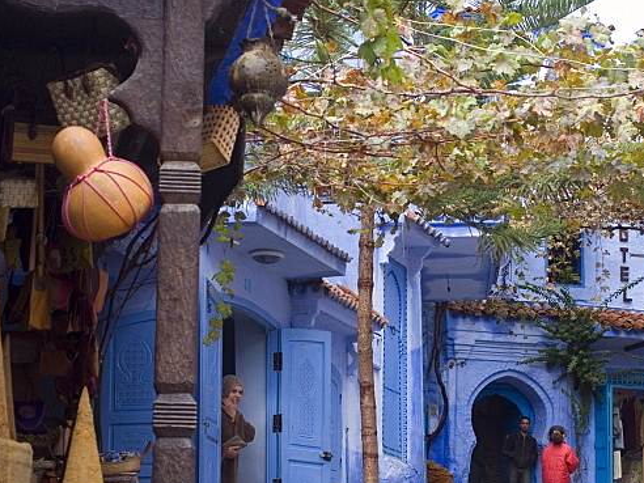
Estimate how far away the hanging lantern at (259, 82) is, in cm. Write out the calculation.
Endpoints: (259, 39), (259, 126)
Actual span ≈ 33.2 cm
Span in pixels = 126 − 39 = 87 px
Focal length ≈ 1280 px
Distance = focal length × actual span ÷ span in pixels = 1280 × 33.2 ÷ 87 = 488.5 cm
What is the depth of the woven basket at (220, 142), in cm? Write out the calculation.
Endpoints: (222, 104), (218, 168)
Actual span ≈ 28.2 cm
Span in pixels = √((222 − 218)² + (168 − 104)²) = 64 px
Distance = focal length × actual span ÷ span in pixels = 1280 × 28.2 ÷ 64 = 564.0 cm
